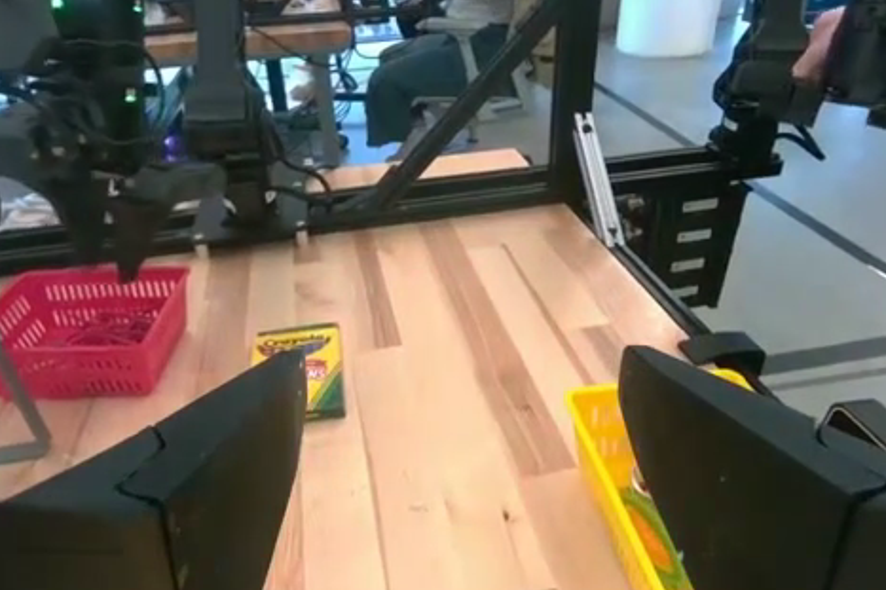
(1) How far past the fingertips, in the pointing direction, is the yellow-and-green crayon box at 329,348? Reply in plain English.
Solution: The along-axis distance from the fingertips to the yellow-and-green crayon box at 329,348 works out to 35.3 cm.
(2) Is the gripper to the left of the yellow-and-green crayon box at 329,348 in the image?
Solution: nope
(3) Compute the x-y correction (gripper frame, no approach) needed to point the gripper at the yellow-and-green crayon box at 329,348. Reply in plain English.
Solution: The sideways and vertical offset from the gripper's axis to the yellow-and-green crayon box at 329,348 is 8.2 cm to the left and 17.8 cm down.
